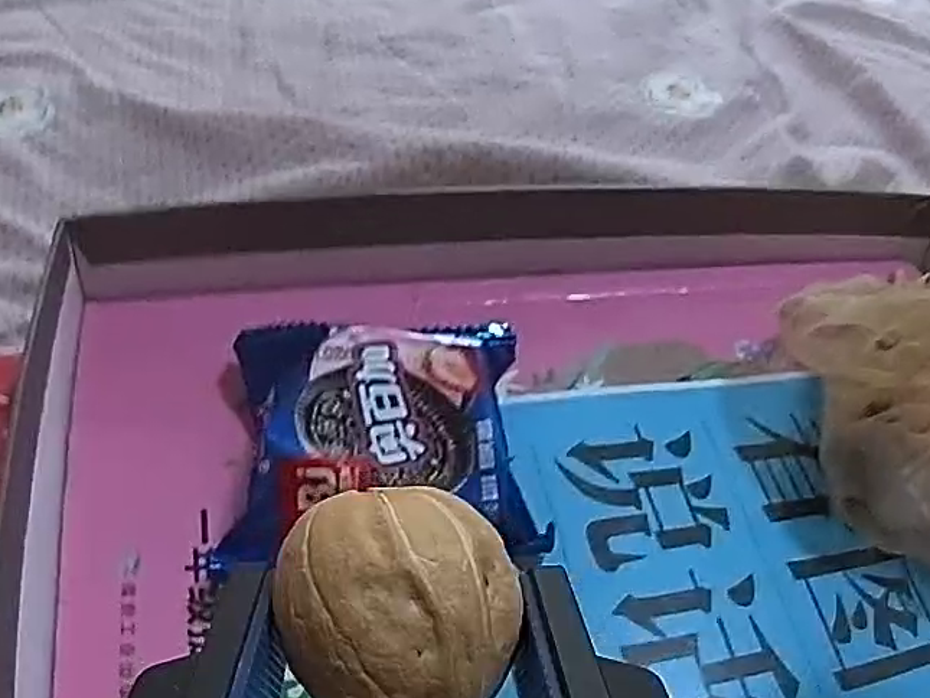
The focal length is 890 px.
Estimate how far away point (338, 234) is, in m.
0.25
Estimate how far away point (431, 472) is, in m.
0.19
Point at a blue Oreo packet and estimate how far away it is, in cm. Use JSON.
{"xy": [374, 414], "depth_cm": 19.7}
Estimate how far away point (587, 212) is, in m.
0.26
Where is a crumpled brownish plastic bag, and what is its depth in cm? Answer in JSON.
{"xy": [926, 430], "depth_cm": 19.7}
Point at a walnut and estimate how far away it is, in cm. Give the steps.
Location: (394, 607)
Opposite edges: (273, 612), (524, 612)
Span in the image = 524 - 273 = 251 px
Actual span: about 3.1 cm
Distance from the camera = focal length * actual span / span in the image = 890 * 3.1 / 251 = 11.0 cm
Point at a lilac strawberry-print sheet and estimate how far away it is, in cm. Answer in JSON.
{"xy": [160, 65], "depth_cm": 33.6}
